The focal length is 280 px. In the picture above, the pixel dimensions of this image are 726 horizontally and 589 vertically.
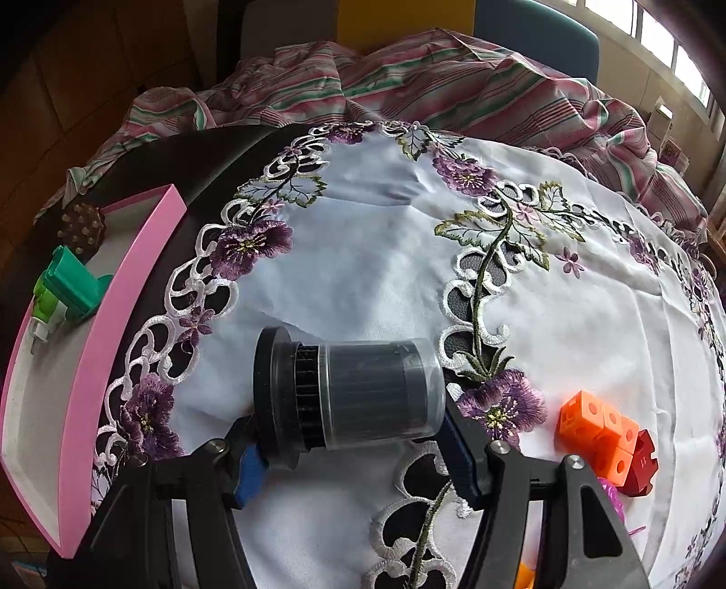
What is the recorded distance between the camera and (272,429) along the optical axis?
3.13 inches

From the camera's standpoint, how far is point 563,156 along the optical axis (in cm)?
24.6

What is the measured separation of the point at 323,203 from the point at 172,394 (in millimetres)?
168

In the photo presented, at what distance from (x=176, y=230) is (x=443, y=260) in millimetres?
214

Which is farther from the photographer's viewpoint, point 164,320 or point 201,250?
point 201,250

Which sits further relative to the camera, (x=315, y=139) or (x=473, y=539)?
(x=315, y=139)

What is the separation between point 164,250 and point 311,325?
147 millimetres

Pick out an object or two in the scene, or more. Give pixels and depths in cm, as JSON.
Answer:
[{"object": "embroidered cloth", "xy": [363, 253], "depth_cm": 17.5}, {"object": "black cylinder", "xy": [349, 394], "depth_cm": 8.7}]

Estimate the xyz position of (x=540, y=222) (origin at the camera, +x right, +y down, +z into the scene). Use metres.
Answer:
(0.158, -0.081, 0.192)

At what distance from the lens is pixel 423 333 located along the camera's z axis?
0.148m

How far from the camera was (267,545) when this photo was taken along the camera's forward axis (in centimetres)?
9.2

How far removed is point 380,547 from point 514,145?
0.471m

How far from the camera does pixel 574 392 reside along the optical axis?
0.416 ft

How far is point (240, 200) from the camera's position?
0.207 meters

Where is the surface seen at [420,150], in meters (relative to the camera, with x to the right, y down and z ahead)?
(0.063, -0.166, 0.238)

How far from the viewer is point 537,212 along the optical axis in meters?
0.199

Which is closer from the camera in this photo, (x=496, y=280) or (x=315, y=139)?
(x=496, y=280)

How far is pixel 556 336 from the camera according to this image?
145 mm
